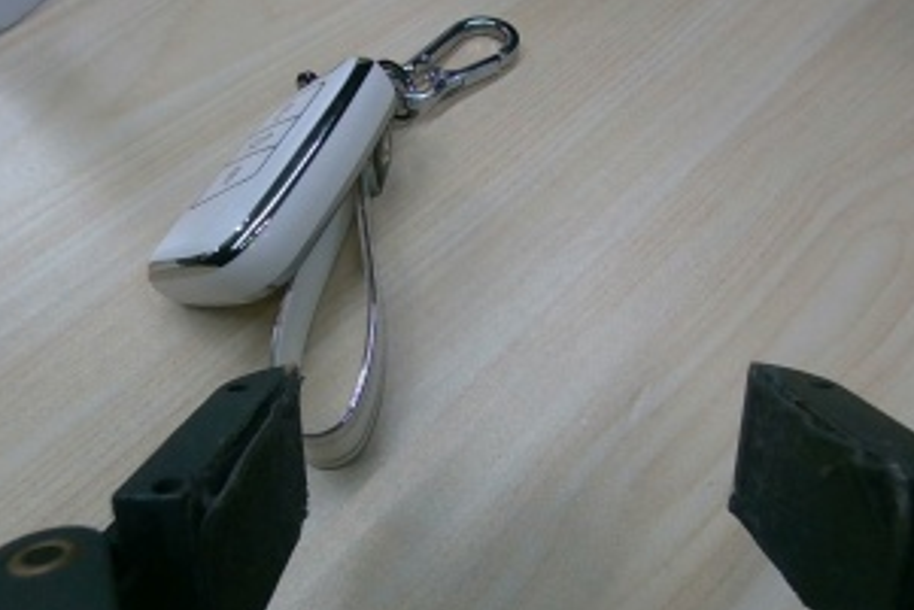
Query: What's the physical length of the fob at 232,253?
Result: I'd say 6.9 centimeters.
